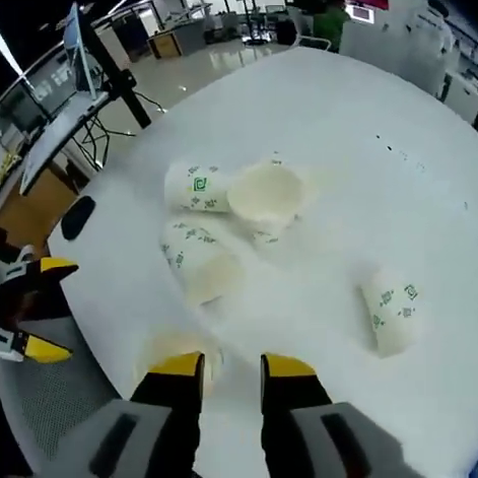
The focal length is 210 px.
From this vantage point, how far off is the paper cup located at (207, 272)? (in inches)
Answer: about 8.1 inches
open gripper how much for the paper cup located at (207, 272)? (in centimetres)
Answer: about 5.8 centimetres
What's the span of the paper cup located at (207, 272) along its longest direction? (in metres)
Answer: about 0.093 metres
